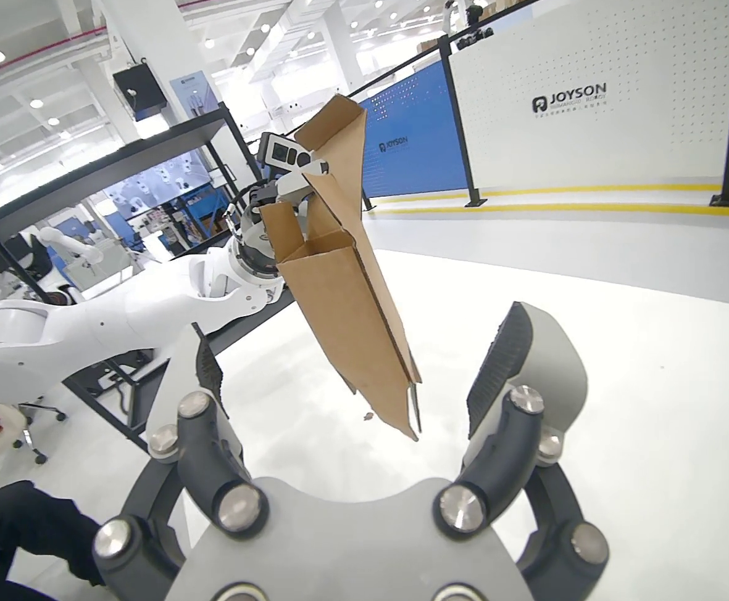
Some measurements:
direct distance the carton near 342,288–the surface at 553,513: 136 mm
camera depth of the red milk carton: Not visible
